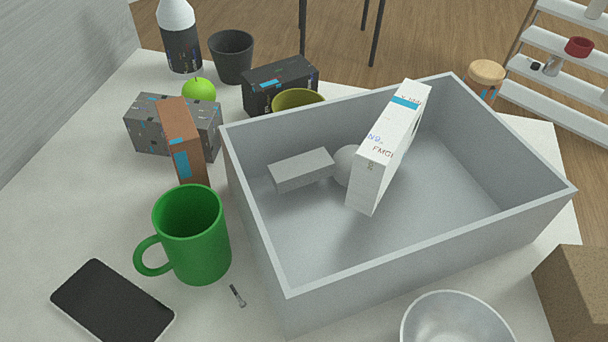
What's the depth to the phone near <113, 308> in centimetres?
48.4 cm.
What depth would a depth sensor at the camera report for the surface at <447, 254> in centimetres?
46.9 cm.
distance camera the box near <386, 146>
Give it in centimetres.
47.2 cm.
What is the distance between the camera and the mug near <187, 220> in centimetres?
52.9 cm.
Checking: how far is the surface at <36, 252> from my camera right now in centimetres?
53.9 cm.
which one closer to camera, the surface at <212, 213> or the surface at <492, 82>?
The surface at <212, 213>.
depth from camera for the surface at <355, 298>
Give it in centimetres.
45.8 cm.
